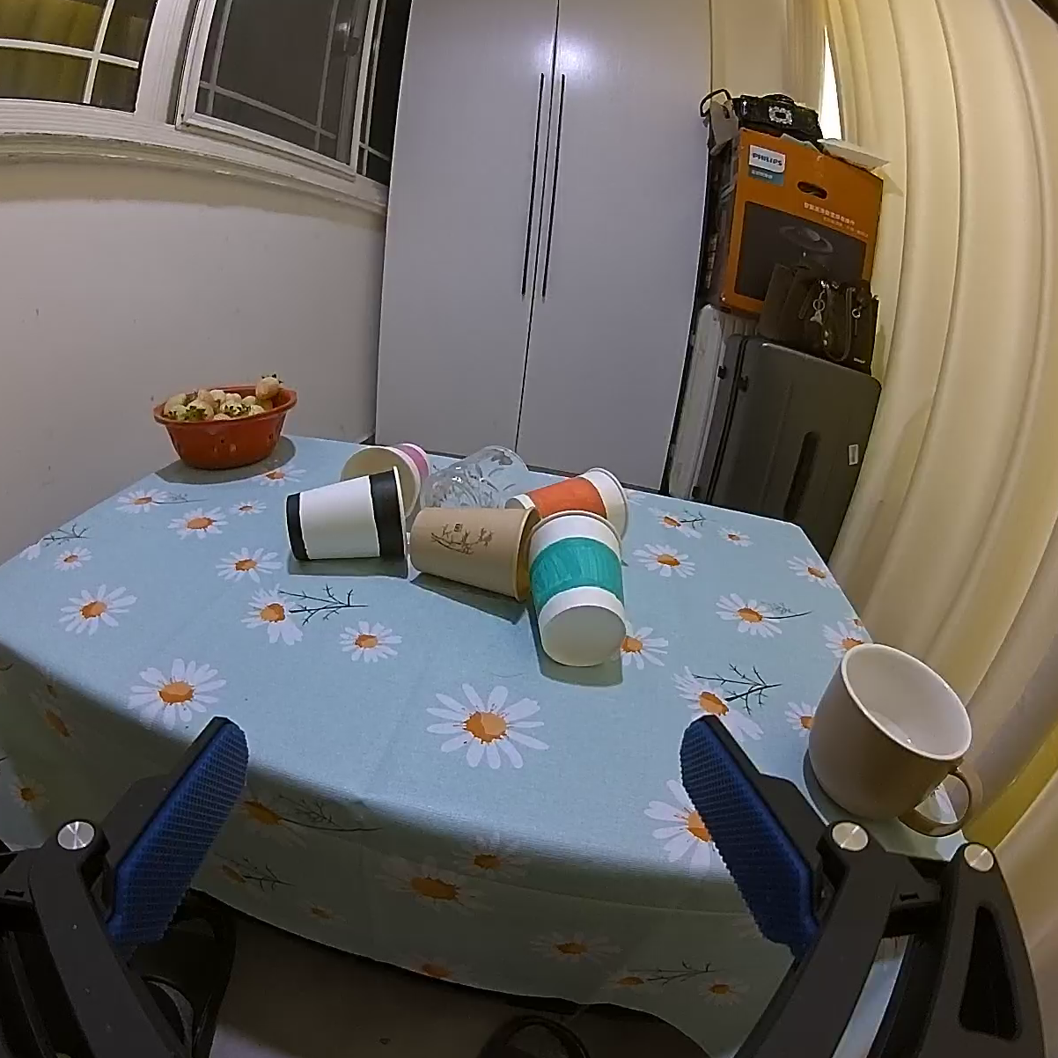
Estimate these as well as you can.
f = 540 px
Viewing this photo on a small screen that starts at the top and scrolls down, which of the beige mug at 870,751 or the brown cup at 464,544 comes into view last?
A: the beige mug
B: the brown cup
A
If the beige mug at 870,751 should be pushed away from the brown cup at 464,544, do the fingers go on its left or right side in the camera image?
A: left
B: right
A
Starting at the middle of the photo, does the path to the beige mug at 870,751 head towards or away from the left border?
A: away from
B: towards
A
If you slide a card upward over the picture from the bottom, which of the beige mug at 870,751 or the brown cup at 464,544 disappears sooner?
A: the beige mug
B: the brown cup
A
